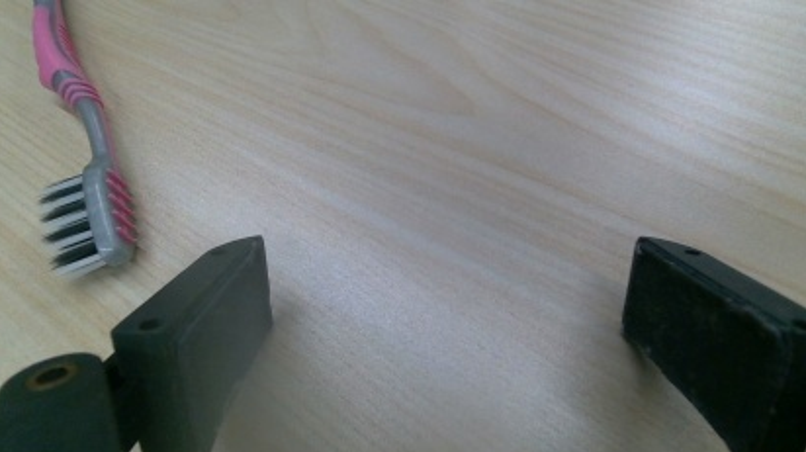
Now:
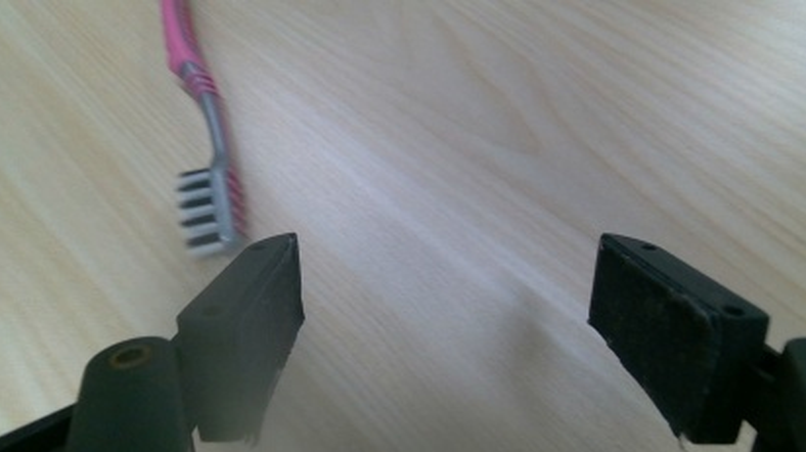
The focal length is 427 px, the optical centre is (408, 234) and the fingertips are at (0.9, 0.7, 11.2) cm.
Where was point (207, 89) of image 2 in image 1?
[85, 94]
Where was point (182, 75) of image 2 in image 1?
[56, 87]
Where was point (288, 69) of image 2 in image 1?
[186, 73]
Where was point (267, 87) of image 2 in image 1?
[163, 93]
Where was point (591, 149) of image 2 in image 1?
[530, 101]
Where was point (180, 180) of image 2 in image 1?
[46, 191]
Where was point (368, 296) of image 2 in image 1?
[303, 293]
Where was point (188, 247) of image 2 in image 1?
[55, 265]
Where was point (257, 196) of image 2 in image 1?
[151, 202]
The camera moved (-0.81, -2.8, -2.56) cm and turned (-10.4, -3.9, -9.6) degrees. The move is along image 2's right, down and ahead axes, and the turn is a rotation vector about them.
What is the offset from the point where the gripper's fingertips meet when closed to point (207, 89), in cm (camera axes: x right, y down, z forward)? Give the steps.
In image 1: (85, 94)
Lens distortion: small
Without the rotation = (85, 94) rotated by (10.4, 3.9, 9.6) degrees = (137, -43)
Parallax in y = -43 − 89 = -132 px
Pixels from centre = -43 − 234 = -277 px
Depth = (focal length × move down − pixels from centre × move ahead) / parallax = (427 × (-2.8) − (-277) × (-2.56)) / (-132) = (-1195.6 − 709.12) / (-132) = -1904.72 / (-132) = 14.4 cm
Right of the camera = (x − centre x) × depth / focal length = (207 − 408) × 14.4 / 427 = -6.8 cm
Down from the camera = (y − centre y) × depth / focal length = (89 − 234) × 14.4 / 427 = -4.9 cm
Offset = (right, down, depth) − fingertips = (-6.8, -4.9, 14.4) − (0.9, 0.7, 11.2) = (-7.7, -5.6, 3.2) cm
Would closing now pinch that exact spot? no
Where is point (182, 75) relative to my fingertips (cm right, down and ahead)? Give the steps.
In image 1: (56, 87)
Lens distortion: small
Without the rotation = (56, 87) rotated by (10.4, 3.9, 9.6) degrees = (109, -55)
Parallax in y = -55 − 75 = -130 px
Pixels from centre = -55 − 234 = -289 px
Depth = (focal length × move down − pixels from centre × move ahead) / parallax = (427 × (-2.8) − (-289) × (-2.56)) / (-130) = (-1195.6 − 739.84) / (-130) = -1935.44 / (-130) = 14.9 cm
Right of the camera = (x − centre x) × depth / focal length = (182 − 408) × 14.9 / 427 = -7.9 cm
Down from the camera = (y − centre y) × depth / focal length = (75 − 234) × 14.9 / 427 = -5.5 cm
Offset = (right, down, depth) − fingertips = (-7.9, -5.5, 14.9) − (0.9, 0.7, 11.2) = (-8.8, -6.2, 3.7) cm
Would closing now pinch that exact spot? no
